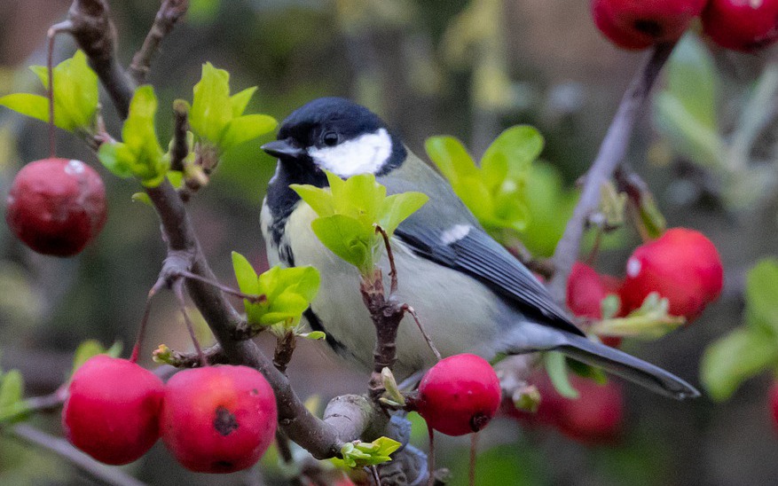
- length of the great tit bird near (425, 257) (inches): 6
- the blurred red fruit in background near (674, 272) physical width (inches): 1
